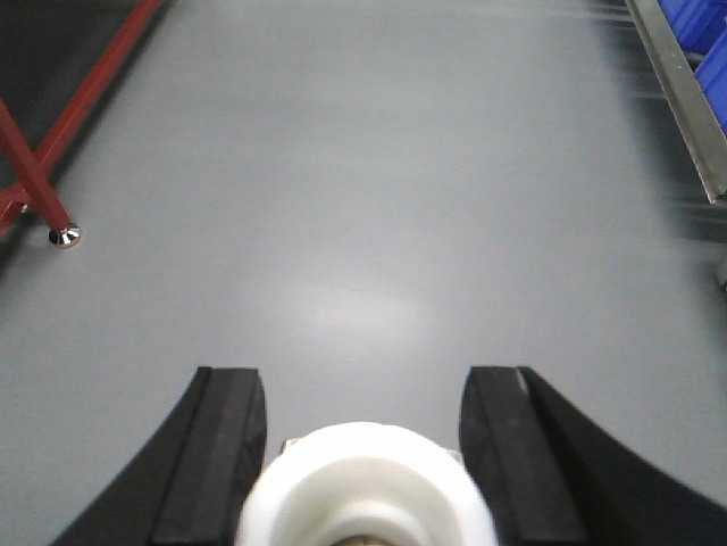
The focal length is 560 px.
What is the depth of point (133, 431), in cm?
116.8
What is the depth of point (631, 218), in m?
1.58
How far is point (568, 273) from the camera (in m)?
1.45
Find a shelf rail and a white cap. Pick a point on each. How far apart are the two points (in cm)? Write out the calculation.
Shelf rail: at (680, 101), depth ≈ 150.3 cm
White cap: at (370, 484), depth ≈ 10.9 cm
Offset in the image plane ≈ 95.4 cm
Depth offset = 150.3 − 10.9 = 139.4 cm
Distance = √(offset in the image plane² + depth offset²) = √(95.4² + 139.4²) = 168.9 cm
